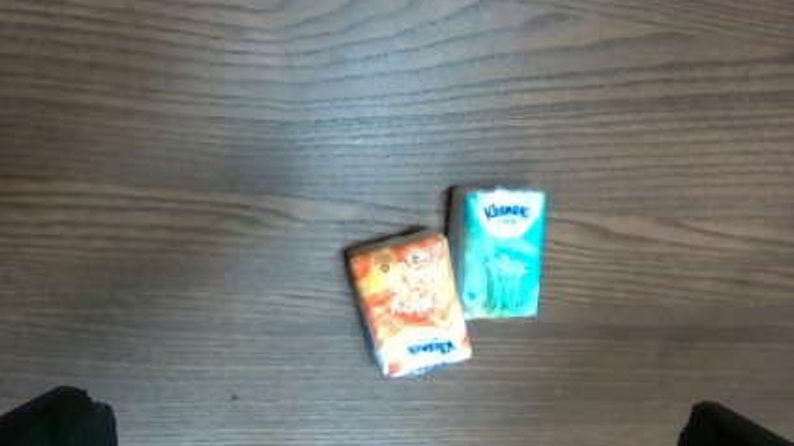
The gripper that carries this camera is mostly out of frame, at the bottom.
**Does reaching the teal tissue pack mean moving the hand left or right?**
Looks like right.

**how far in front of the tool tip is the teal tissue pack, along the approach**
The teal tissue pack is 230 millimetres ahead.

